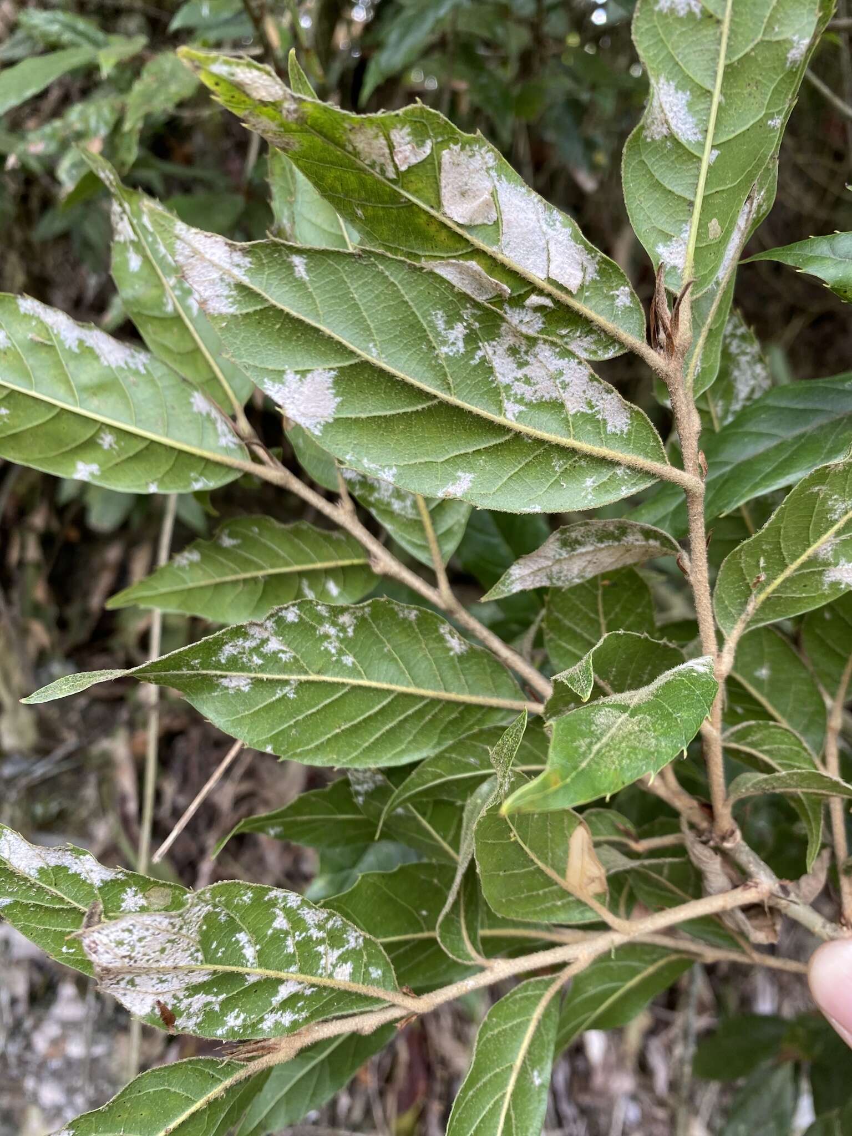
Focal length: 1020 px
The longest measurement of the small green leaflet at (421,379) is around 4 in.
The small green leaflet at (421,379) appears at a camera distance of 8 in.
